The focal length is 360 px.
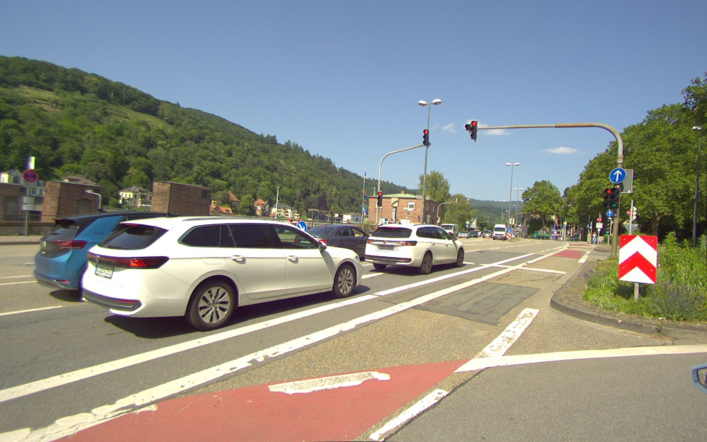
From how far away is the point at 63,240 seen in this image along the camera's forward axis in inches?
237

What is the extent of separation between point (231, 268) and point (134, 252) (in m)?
1.23

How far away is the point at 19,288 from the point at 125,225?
411 centimetres

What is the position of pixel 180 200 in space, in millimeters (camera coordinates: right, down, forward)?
(-38628, -4994, 79663)

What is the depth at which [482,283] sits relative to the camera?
8.90 m

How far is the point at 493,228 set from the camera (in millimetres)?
60790

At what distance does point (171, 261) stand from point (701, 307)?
25.9ft

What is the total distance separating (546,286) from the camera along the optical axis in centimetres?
893

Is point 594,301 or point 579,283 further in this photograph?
point 579,283

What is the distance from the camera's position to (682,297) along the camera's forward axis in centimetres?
557

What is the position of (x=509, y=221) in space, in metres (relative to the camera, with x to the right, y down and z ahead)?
(23.05, -0.38, 54.48)

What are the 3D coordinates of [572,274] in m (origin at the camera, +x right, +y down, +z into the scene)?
(6.04, 1.36, 10.13)

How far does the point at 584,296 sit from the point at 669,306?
1.25 meters

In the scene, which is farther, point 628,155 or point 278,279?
point 628,155

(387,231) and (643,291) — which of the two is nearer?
(643,291)

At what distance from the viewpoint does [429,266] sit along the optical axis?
1248 centimetres

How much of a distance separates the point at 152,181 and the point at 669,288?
85327 millimetres

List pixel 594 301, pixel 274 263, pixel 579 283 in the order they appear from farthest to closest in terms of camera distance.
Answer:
1. pixel 579 283
2. pixel 594 301
3. pixel 274 263

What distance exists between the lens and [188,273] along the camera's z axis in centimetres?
456

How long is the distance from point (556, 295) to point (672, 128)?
73792 mm

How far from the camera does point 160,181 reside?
7657 cm

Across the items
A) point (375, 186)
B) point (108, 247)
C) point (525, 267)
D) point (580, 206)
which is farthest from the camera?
point (580, 206)

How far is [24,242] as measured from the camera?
1589 cm
